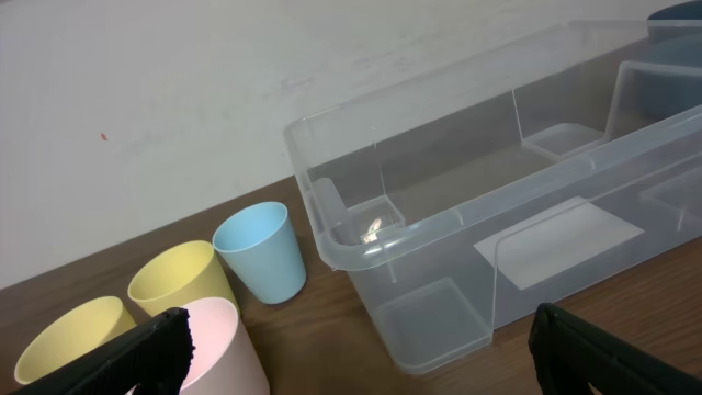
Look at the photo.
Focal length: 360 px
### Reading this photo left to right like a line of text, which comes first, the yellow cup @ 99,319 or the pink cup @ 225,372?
The yellow cup.

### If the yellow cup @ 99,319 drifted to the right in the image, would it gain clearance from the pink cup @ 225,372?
No.

